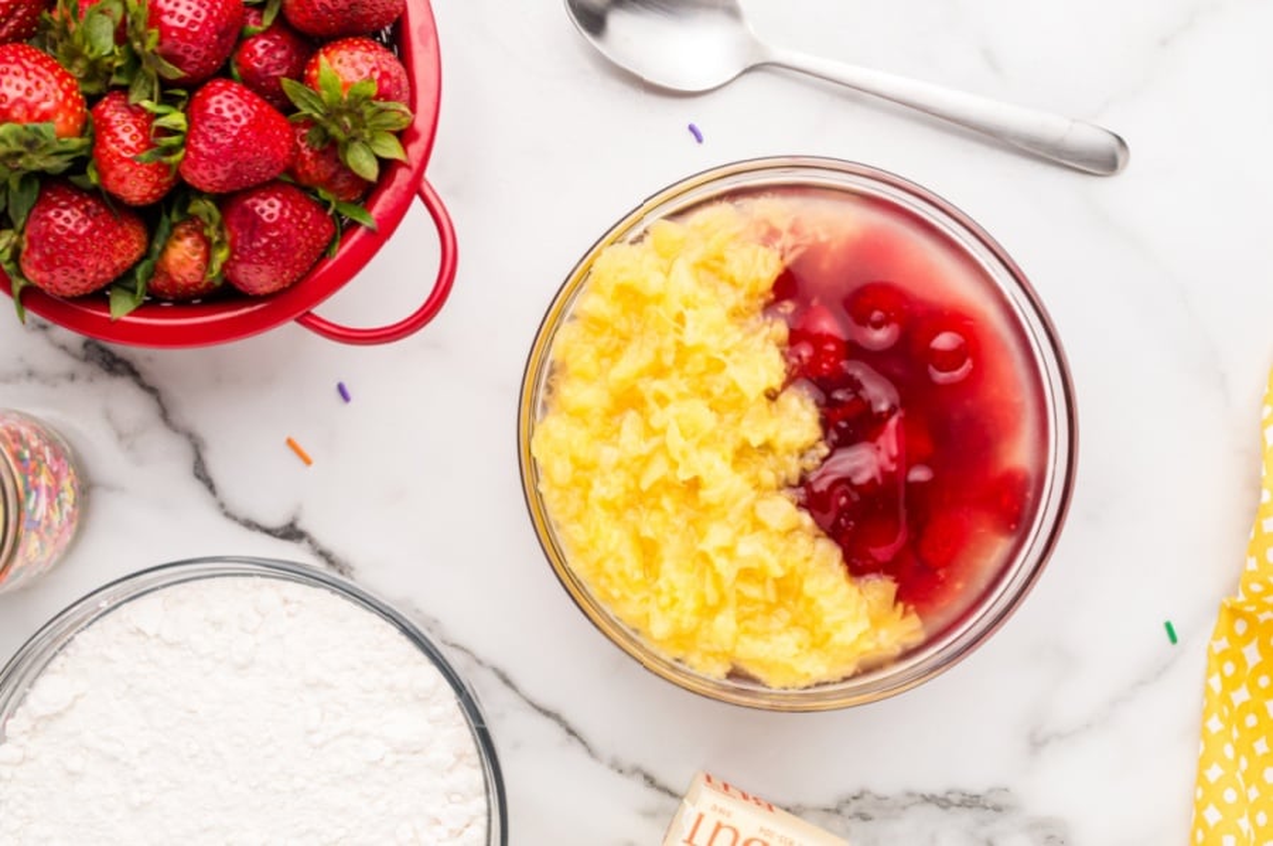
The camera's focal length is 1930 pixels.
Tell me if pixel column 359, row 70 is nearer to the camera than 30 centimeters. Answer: No.
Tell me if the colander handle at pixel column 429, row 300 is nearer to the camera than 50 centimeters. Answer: No.
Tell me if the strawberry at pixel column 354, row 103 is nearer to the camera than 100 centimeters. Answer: Yes.
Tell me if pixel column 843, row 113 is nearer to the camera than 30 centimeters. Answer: No.
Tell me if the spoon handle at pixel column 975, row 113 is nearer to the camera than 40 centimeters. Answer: No.
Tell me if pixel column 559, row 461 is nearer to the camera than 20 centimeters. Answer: No.
